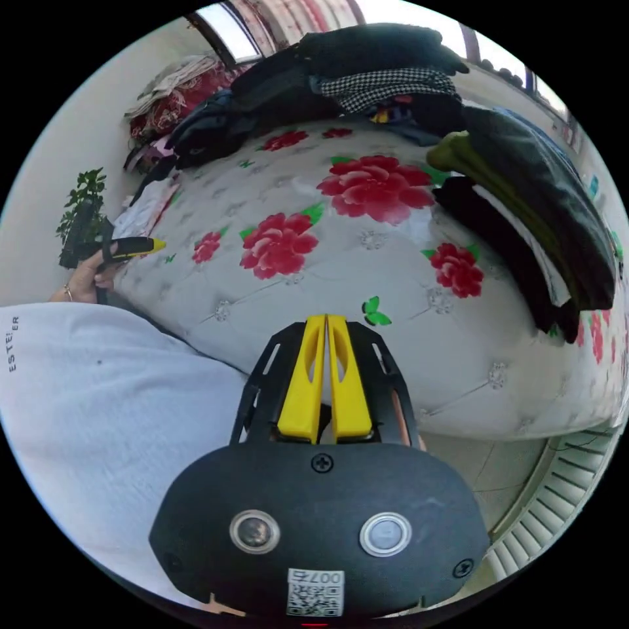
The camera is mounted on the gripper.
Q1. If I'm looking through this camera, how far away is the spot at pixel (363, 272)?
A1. 0.237 m

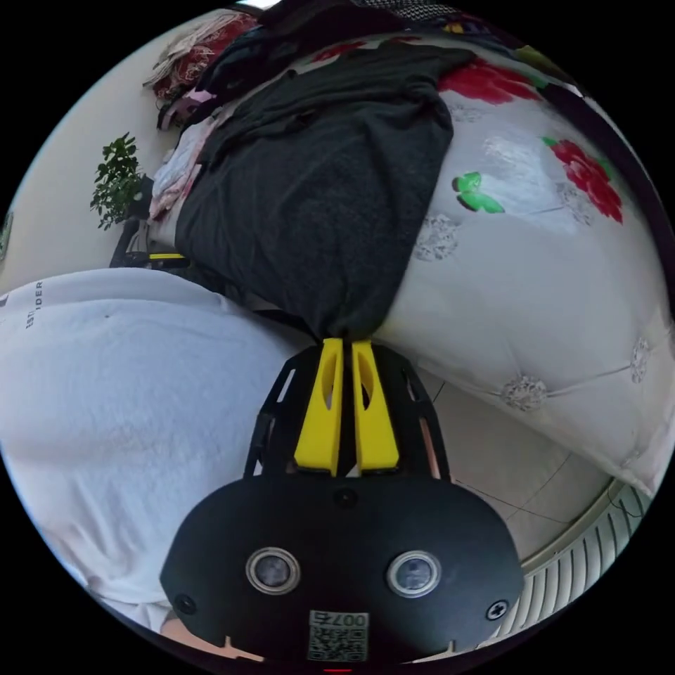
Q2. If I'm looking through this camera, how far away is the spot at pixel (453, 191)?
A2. 0.098 m

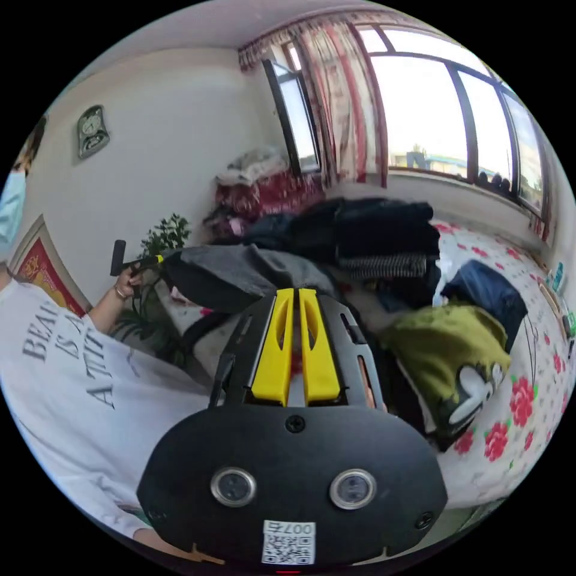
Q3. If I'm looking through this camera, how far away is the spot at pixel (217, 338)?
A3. 0.661 m

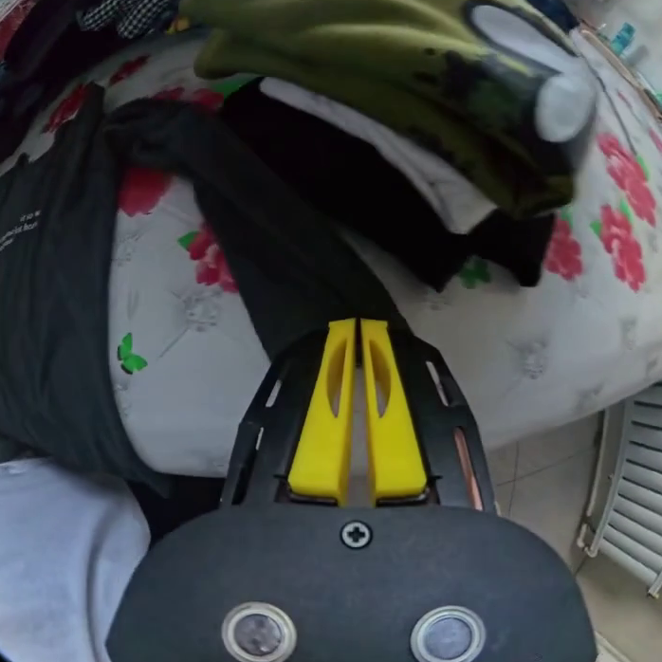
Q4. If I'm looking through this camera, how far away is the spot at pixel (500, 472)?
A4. 1.032 m

